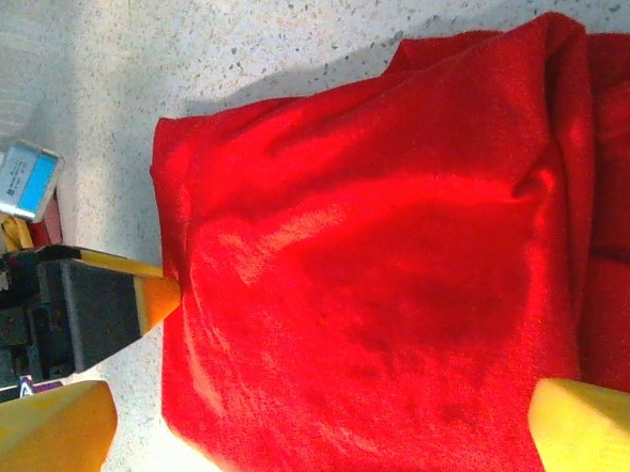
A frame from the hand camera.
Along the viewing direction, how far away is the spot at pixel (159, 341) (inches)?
Roughly 13.2 in from the viewpoint.
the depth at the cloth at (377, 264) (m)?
Estimated at 0.170 m.
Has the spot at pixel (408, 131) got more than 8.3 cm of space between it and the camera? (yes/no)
Yes.
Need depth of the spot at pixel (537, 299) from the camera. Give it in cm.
13.9 cm.
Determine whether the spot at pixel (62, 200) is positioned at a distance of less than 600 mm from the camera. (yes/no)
Yes.
